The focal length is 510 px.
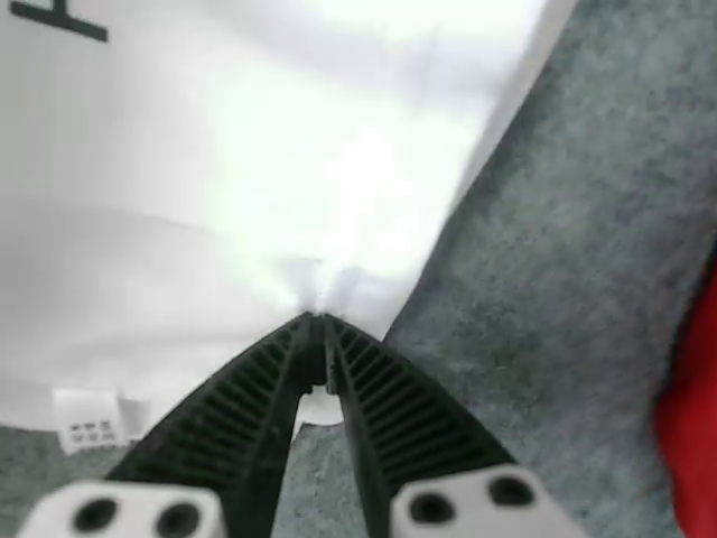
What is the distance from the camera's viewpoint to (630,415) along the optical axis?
130 millimetres

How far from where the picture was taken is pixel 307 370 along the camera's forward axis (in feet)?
0.395

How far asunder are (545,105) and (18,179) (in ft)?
0.384

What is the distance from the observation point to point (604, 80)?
0.343 ft

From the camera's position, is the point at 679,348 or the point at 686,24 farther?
the point at 679,348

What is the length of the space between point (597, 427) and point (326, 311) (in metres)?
0.077

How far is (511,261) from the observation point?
11.8cm

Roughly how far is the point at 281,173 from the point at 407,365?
0.051 meters

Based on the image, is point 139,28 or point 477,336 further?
point 477,336

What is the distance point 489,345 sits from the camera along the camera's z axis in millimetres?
125

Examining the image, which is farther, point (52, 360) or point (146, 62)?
point (52, 360)

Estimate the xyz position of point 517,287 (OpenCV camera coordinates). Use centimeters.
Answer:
(3.9, 0.6, 12.0)

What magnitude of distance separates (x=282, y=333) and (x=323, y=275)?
1.7 centimetres

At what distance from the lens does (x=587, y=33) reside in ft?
0.334

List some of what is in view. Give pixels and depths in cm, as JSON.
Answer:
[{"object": "white shirt", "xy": [224, 168], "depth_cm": 11.5}, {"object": "grey table", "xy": [583, 281], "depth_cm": 11.9}]

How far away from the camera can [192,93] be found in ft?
0.359

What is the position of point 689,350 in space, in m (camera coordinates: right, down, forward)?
(0.077, 0.020, 0.117)

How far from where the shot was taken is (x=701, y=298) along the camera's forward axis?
0.118 metres
